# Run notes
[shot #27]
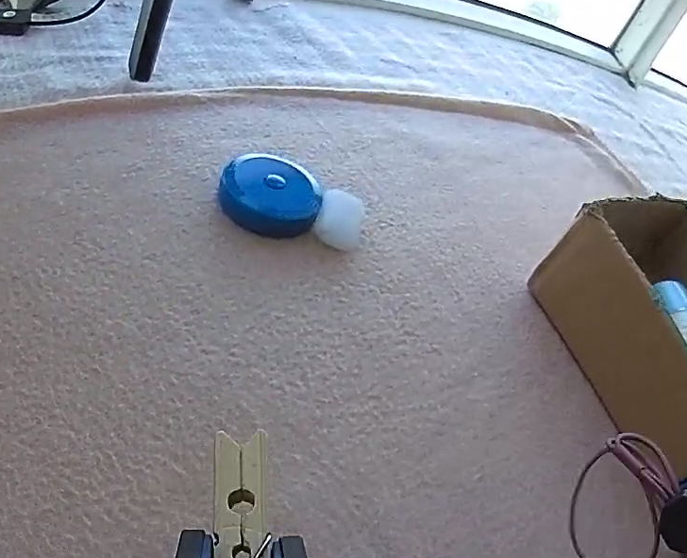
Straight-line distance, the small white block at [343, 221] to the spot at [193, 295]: 8.5 centimetres.
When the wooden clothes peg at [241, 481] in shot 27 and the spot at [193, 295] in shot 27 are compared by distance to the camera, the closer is the wooden clothes peg at [241, 481] in shot 27.
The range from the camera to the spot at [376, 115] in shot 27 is 38.9 centimetres.
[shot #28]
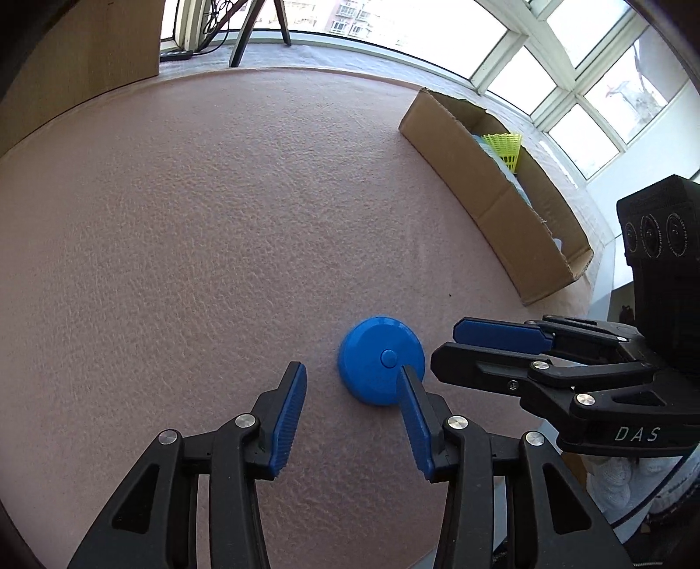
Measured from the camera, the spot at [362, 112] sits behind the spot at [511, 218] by 6.3 centimetres.
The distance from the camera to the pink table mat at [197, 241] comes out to 14.2 centimetres.
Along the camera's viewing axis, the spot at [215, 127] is 18.5 centimetres out.
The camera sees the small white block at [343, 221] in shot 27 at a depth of 28.0 centimetres.
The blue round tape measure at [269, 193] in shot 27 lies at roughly 27.1 centimetres from the camera.
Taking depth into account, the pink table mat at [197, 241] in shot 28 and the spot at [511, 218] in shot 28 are 25.4 centimetres apart.
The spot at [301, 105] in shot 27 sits 36.3 centimetres from the camera.
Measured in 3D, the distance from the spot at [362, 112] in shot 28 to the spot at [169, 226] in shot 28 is 25.9 centimetres.
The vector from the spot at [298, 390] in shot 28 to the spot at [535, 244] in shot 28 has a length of 22.6 centimetres.
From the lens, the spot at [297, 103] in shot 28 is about 23.8 centimetres away.
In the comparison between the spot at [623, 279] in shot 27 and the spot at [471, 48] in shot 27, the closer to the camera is the spot at [623, 279] in shot 27.
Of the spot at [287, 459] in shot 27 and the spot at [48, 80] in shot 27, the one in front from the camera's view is the spot at [287, 459] in shot 27.
